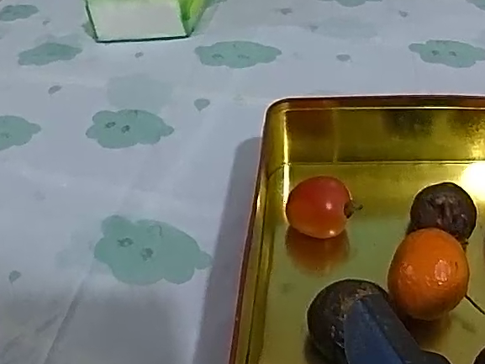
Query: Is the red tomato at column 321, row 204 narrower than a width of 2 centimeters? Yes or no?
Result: no
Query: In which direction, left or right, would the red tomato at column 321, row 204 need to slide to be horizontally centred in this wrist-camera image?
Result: left
